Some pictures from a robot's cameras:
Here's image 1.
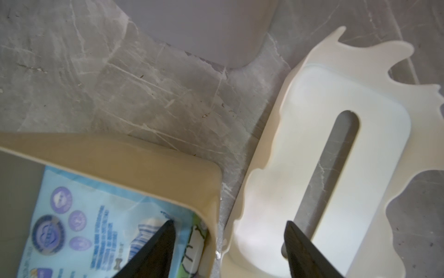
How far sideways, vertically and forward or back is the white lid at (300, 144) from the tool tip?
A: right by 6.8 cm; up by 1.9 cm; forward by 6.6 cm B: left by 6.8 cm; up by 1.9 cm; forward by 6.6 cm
A
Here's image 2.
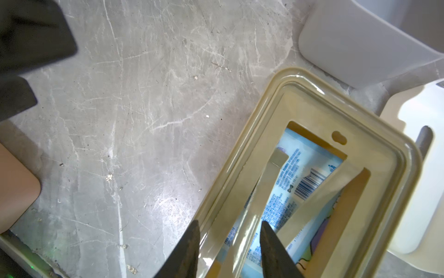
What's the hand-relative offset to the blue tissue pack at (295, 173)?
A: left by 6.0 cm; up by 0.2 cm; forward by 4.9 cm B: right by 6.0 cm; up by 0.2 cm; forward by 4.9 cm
B
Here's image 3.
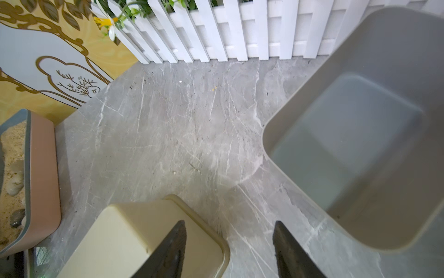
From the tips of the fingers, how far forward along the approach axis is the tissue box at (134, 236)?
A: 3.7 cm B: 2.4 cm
B
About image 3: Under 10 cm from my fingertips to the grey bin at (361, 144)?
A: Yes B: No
B
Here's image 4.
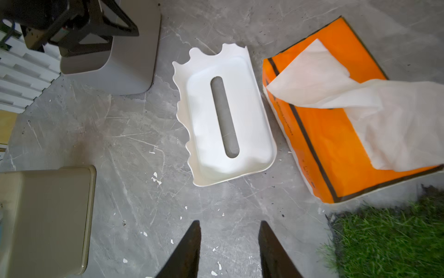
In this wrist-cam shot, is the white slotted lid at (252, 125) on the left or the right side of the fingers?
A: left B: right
B
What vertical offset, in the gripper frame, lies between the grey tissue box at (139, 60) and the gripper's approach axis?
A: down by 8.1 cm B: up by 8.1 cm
B
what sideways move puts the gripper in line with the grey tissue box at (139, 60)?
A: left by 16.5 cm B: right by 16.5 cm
A
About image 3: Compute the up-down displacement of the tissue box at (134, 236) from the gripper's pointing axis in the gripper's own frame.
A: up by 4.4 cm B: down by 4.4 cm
B
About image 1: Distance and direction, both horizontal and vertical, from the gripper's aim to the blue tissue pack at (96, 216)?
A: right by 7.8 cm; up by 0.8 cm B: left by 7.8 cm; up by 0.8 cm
B
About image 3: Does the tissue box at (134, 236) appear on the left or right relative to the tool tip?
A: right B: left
B
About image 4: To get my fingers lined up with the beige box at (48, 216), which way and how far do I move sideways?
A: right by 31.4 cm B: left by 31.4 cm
B
